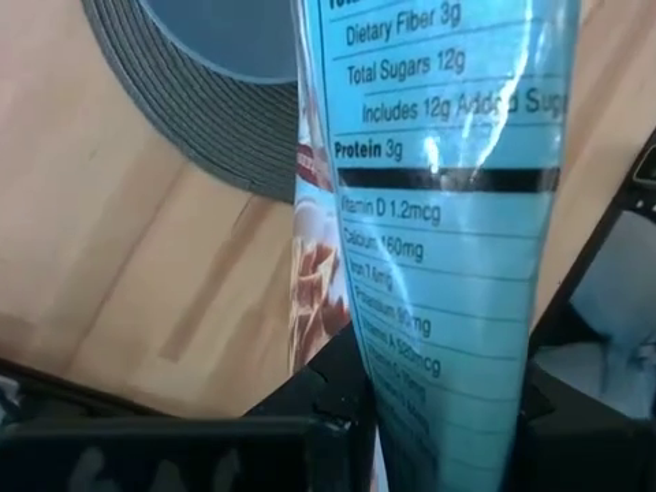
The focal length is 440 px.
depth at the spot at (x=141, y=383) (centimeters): 37.7
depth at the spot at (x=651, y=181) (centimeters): 40.8
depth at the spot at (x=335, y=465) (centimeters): 4.0
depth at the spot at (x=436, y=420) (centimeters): 5.9
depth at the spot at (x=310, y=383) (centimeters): 6.8
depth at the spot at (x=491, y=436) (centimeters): 5.5
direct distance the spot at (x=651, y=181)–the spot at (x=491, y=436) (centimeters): 47.0
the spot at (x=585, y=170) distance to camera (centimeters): 42.4
